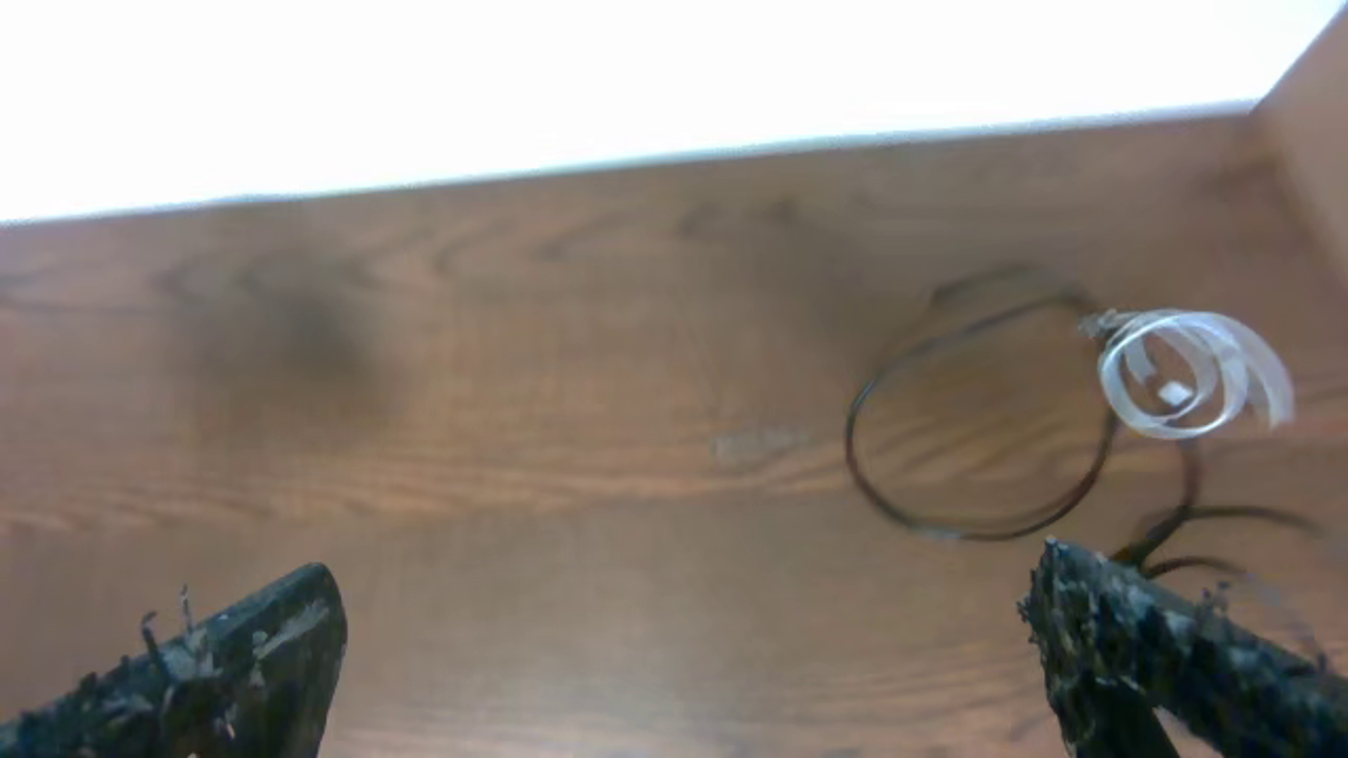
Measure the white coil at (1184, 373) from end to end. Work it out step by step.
Physical size ≈ 14.2 cm
Opposite edges: (1100, 377), (1285, 369)
Size in pixels = √((1285 - 1100)² + (377 - 369)²) = 185 px
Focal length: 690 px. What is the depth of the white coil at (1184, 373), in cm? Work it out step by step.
Depth = focal length × physical size / size in pixels = 690 × 14.2 / 185 = 53.0 cm
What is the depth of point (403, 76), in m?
0.588
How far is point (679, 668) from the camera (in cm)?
49.3
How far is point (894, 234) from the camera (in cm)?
62.4
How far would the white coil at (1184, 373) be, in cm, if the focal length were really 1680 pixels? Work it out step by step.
Depth = focal length × physical size / size in pixels = 1680 × 14.2 / 185 = 129.0 cm
